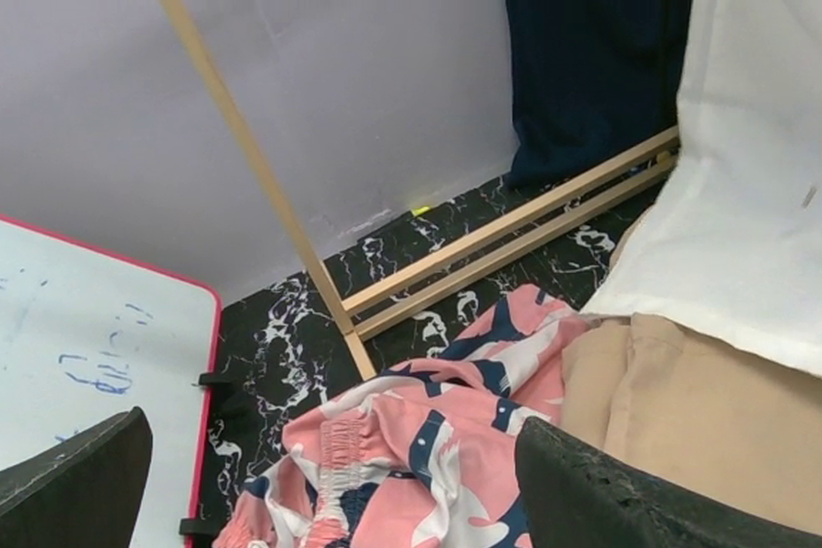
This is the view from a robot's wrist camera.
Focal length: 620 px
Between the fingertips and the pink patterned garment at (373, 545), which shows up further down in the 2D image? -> The pink patterned garment at (373, 545) is further down in the 2D image.
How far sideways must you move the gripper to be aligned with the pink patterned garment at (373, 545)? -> Best guess: 0.022 m right.
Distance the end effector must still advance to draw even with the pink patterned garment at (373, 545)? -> About 0.057 m.
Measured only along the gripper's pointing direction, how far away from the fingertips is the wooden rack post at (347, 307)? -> Approx. 0.311 m.
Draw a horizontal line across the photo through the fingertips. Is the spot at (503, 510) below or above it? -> The spot at (503, 510) appears below the fingertips in the photo.
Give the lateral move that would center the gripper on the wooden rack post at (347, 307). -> Looks like 0.010 m right.
